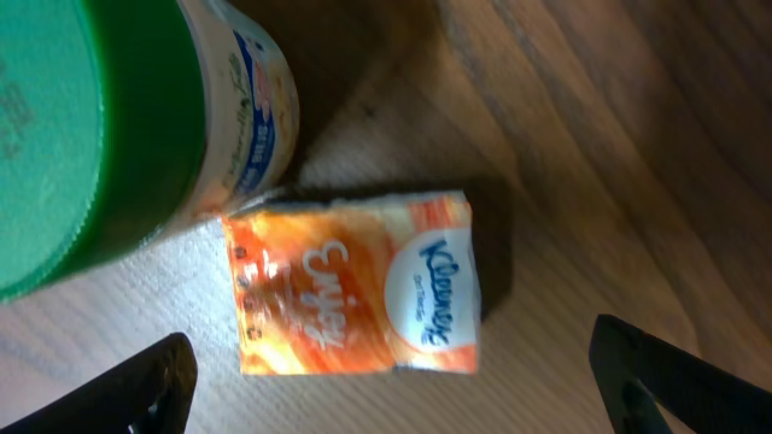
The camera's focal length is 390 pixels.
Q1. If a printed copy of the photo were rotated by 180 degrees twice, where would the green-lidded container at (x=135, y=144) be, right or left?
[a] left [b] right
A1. a

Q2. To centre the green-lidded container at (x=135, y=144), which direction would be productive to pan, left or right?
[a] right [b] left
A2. b

